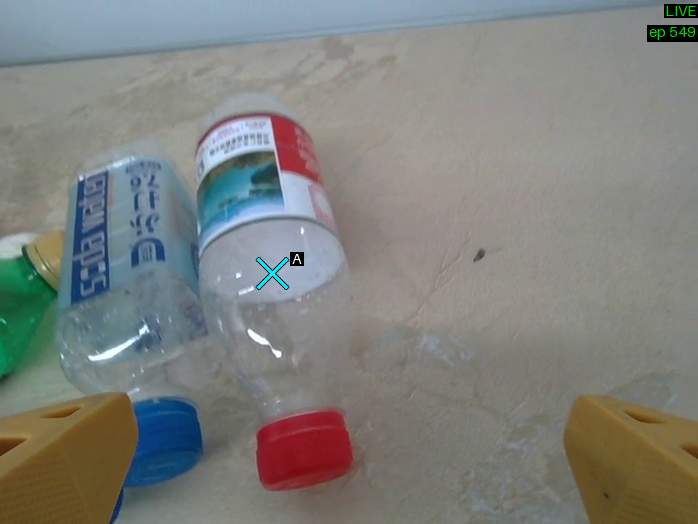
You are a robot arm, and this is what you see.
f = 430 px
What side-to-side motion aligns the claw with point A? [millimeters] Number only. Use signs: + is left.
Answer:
29
